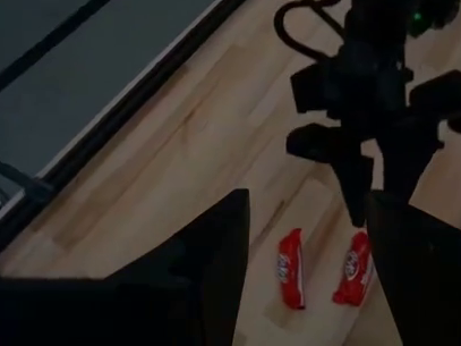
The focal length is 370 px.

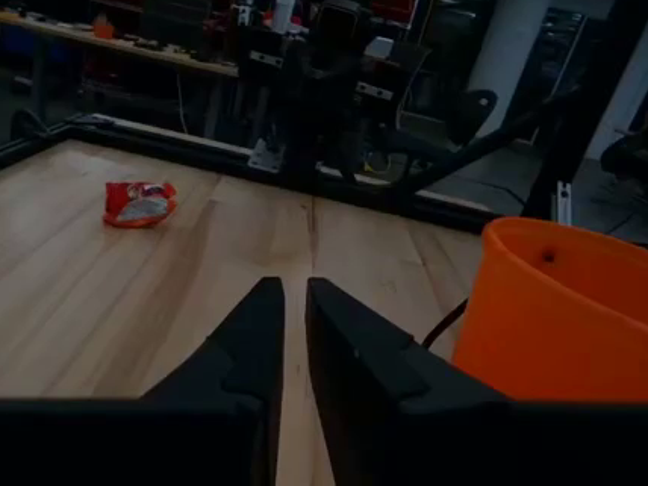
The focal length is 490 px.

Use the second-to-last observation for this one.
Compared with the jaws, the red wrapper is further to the right in the image.
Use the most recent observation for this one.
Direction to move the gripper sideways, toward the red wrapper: left.
